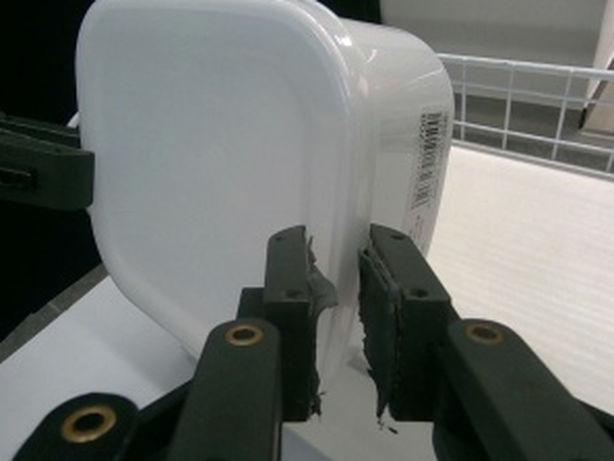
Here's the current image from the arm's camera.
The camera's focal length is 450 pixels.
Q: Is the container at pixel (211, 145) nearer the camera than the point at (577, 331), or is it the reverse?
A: the container at pixel (211, 145)
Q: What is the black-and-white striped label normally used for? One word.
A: Scanning
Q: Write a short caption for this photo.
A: A robot gripper with worn fingertips holds a white container near a white wire rack.
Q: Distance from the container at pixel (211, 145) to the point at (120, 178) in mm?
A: around 58 millimeters
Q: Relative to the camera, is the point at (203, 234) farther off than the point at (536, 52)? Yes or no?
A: no
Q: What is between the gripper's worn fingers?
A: The rim of a white plastic container is between the fingers.
